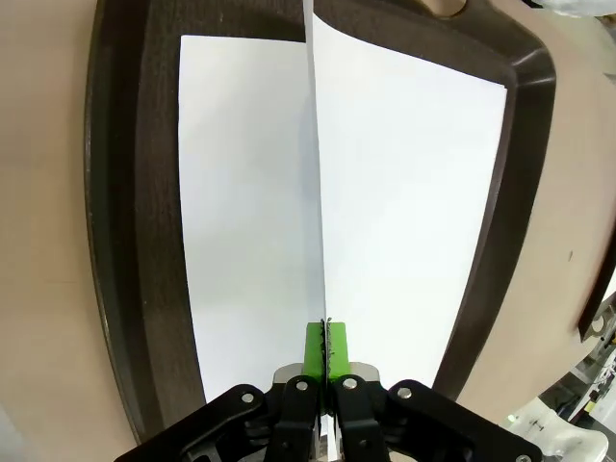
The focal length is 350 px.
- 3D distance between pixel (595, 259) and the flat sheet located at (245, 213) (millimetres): 562
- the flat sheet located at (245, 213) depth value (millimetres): 175
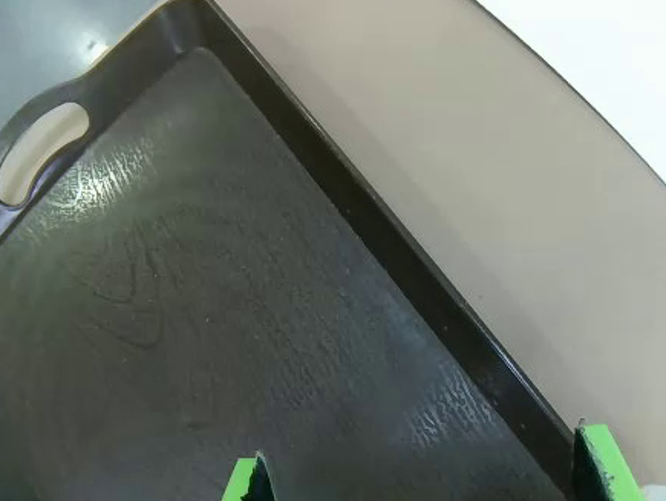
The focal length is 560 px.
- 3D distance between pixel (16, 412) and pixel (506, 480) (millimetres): 279
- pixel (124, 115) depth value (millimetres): 307
